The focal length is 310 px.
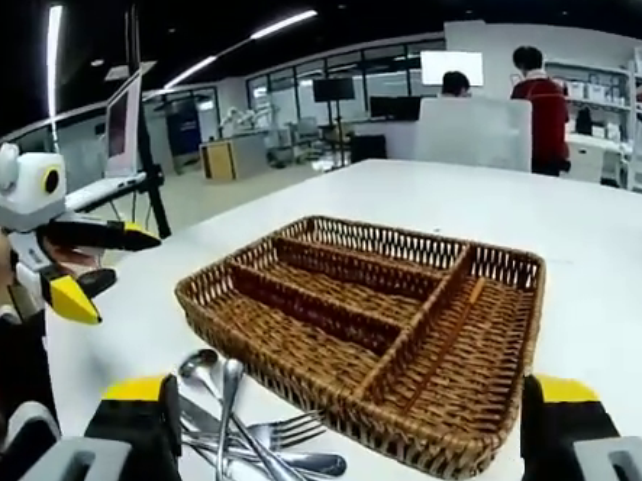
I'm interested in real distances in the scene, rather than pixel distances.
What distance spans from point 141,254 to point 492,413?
2.199 feet

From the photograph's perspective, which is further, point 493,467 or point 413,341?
point 413,341

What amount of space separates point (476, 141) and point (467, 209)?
1.856ft

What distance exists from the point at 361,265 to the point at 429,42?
552.2 centimetres

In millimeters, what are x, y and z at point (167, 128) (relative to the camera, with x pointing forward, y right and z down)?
(5537, -3208, -2337)

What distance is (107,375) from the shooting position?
260 millimetres

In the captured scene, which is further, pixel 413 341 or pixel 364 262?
pixel 364 262

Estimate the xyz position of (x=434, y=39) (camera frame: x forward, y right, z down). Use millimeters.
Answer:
(4219, 1861, -3486)

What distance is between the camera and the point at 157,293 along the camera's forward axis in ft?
1.387

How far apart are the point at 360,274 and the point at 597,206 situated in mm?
670

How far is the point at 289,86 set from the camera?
5580 mm

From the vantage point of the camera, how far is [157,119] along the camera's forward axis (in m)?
5.399

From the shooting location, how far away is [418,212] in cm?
60.1

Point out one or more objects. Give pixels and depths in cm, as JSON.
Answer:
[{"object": "brown wicker tray", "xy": [371, 325], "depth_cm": 25.2}]

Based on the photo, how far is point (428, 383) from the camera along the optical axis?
0.717ft

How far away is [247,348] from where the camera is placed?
23.7cm

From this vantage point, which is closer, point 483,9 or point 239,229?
point 239,229

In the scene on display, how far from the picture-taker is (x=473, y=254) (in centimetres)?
33.1
